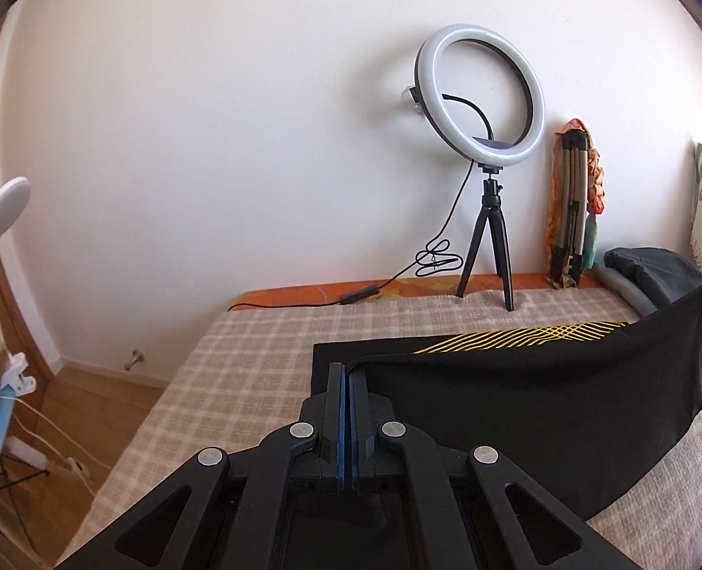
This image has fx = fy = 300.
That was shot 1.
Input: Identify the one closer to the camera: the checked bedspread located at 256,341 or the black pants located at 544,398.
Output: black pants
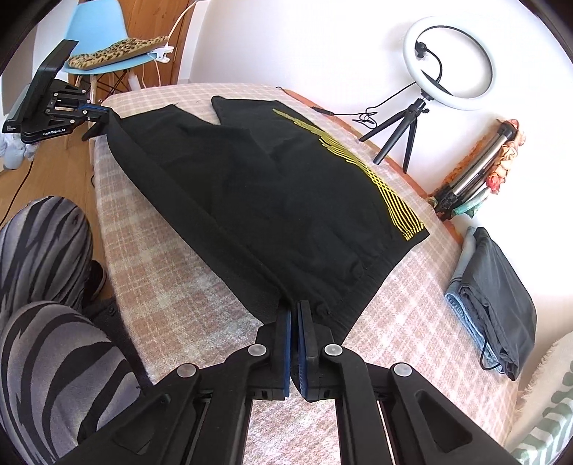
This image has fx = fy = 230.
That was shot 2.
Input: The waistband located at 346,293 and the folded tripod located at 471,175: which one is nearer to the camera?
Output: waistband
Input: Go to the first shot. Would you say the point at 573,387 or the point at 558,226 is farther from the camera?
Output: point at 558,226
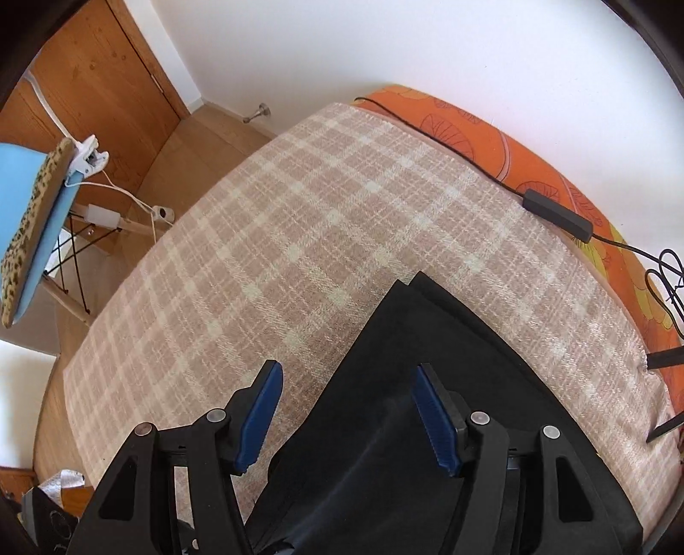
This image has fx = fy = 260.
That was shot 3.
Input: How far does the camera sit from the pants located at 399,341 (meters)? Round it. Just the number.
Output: 0.14
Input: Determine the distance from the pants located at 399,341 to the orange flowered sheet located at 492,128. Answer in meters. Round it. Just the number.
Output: 0.24
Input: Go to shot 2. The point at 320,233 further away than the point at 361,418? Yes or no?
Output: yes
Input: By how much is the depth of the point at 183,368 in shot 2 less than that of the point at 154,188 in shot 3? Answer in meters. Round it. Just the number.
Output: 0.72
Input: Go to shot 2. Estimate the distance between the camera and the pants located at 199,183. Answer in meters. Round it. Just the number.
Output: 0.24
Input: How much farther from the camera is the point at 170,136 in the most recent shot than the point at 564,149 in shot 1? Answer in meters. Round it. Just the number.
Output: 0.49
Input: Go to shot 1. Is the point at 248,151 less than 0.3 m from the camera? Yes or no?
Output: no
